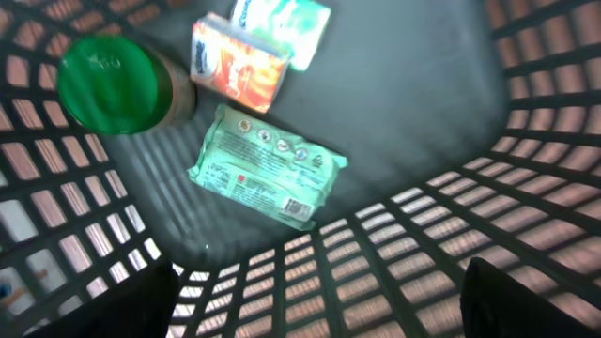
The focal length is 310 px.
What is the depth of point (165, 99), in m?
0.21
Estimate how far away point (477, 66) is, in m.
0.28
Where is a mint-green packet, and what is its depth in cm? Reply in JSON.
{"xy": [288, 22], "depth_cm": 25.4}
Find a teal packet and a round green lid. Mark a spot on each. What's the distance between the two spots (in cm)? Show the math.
Teal packet: at (261, 167), depth ≈ 27.2 cm
Round green lid: at (115, 95), depth ≈ 20.2 cm
Gap in the image plane ≈ 10.1 cm
Depth gap = 27.2 - 20.2 = 7.0 cm
Distance = √(gap in the image plane² + depth gap²) = √(10.1² + 7.0²) = 12.3 cm
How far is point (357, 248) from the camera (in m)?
0.23
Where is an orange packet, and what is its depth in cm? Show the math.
Pixel: (238, 67)
Edges: (192, 42), (280, 83)
Apparent span = √((280 - 192)² + (83 - 42)²) = 97 px
Actual span ≈ 7.7 cm
Depth = focal length × actual span / apparent span = 310 × 7.7 / 97 = 24.6 cm
